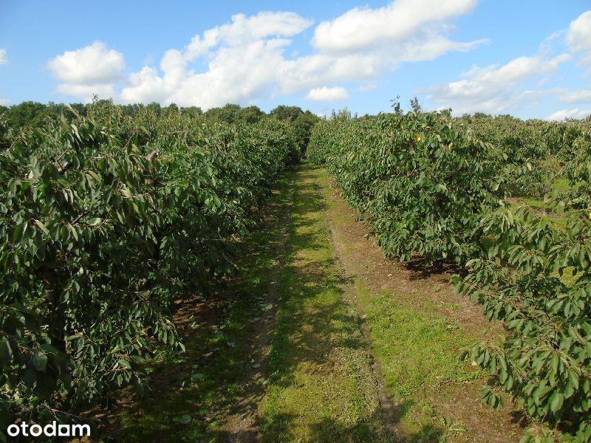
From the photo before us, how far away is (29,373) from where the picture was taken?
2117 millimetres

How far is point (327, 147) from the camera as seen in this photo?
3083 centimetres

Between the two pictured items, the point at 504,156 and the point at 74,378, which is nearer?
the point at 74,378

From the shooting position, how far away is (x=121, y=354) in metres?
4.66

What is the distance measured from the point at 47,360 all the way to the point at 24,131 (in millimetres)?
3729

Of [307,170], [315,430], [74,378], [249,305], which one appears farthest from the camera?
[307,170]

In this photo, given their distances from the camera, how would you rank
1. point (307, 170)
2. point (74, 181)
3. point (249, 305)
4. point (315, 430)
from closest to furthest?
point (74, 181) < point (315, 430) < point (249, 305) < point (307, 170)

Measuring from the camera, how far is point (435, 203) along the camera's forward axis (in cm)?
962

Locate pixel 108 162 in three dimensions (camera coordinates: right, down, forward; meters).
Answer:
(-1.94, -0.61, 3.77)

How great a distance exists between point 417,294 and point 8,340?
912cm

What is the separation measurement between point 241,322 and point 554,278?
6.61 m

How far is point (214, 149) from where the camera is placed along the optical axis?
9.74 m

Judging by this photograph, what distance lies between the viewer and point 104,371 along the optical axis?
4633 millimetres

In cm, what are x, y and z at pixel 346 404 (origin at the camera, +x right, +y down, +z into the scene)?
(86, 307, 609)

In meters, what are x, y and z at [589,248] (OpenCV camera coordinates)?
(3.01, 0.28, 3.71)

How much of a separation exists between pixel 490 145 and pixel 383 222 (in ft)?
11.0

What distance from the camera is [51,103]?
45.2 metres

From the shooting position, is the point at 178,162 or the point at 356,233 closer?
the point at 178,162

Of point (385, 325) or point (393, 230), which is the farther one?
point (393, 230)

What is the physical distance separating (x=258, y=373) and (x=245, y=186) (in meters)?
8.59

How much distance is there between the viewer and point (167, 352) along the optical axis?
7.52 m

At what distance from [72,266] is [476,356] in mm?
4900

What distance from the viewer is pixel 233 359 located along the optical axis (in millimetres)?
7535
